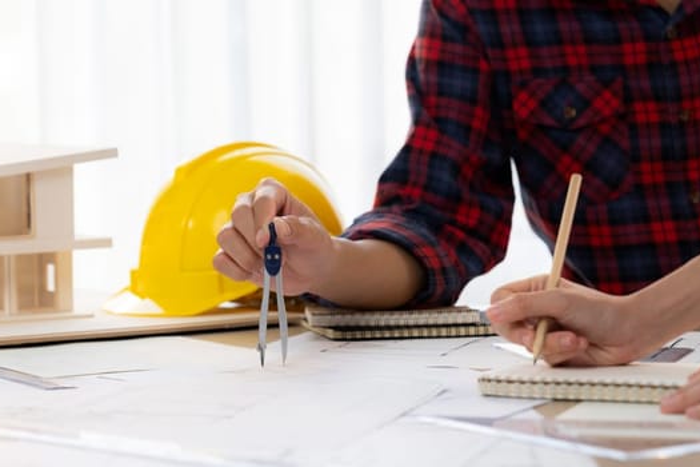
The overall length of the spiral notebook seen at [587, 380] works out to 0.6 ft.
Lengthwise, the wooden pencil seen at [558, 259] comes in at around 0.6 ft.
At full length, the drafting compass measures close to 0.4 ft.
